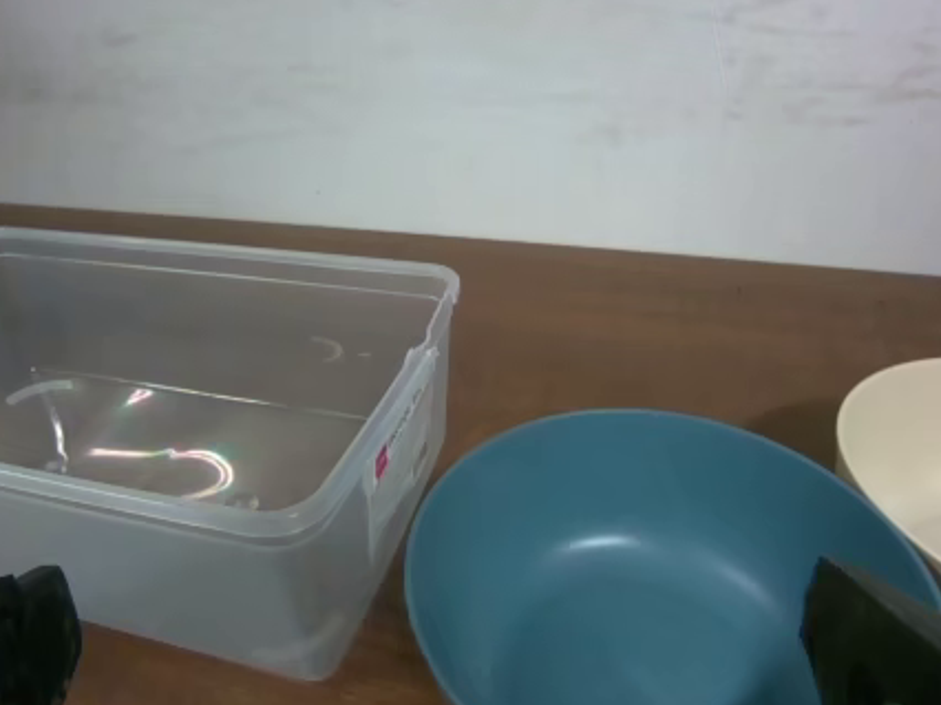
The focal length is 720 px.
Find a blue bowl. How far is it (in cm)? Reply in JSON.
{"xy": [621, 535], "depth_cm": 31.3}
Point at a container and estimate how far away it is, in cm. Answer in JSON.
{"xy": [166, 425], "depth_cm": 42.3}
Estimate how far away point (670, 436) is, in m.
0.303
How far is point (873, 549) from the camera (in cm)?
24.3
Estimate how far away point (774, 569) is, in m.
0.283
